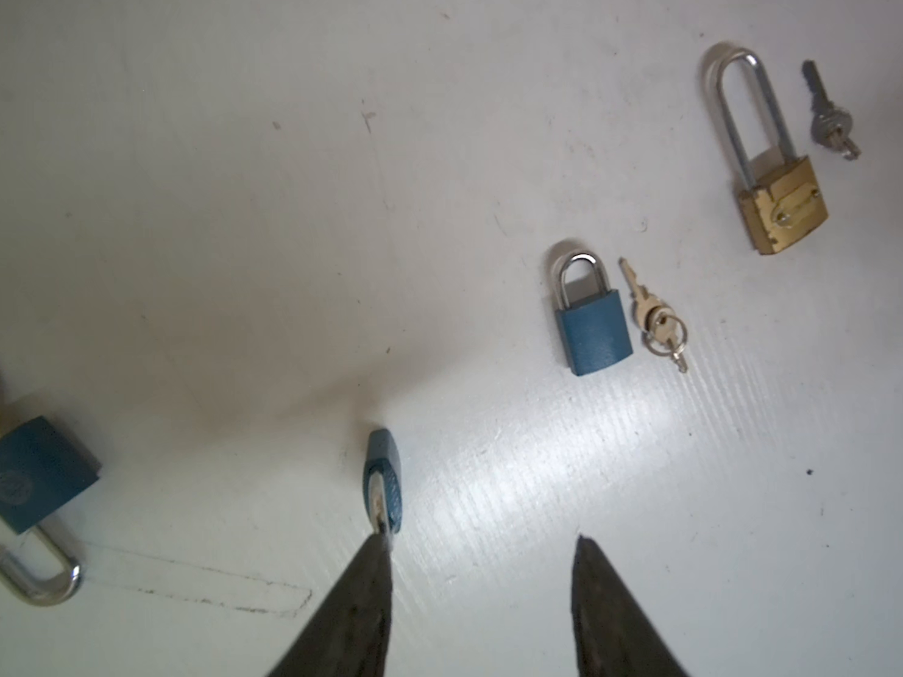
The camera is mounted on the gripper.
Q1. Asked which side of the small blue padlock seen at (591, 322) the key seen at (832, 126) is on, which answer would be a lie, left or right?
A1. Left

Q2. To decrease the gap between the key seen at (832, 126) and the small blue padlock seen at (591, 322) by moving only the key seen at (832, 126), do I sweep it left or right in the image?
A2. Left

